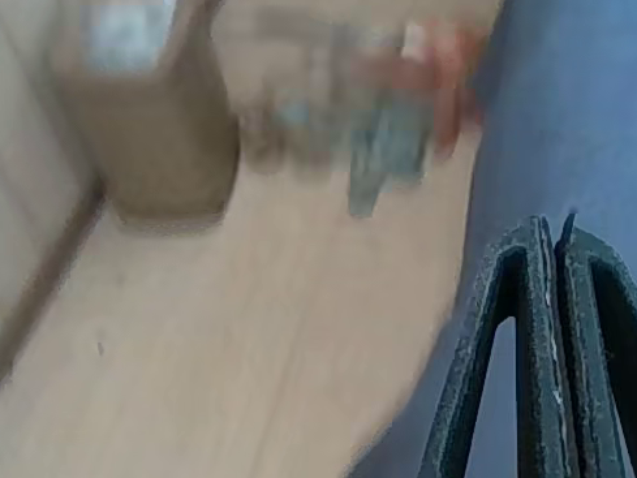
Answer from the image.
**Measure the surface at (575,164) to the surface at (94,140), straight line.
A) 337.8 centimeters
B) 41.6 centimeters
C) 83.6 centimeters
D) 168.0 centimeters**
C)

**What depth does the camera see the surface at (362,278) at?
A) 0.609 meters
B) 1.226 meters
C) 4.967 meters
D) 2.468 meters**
B)

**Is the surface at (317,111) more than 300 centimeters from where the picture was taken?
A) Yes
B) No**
B)

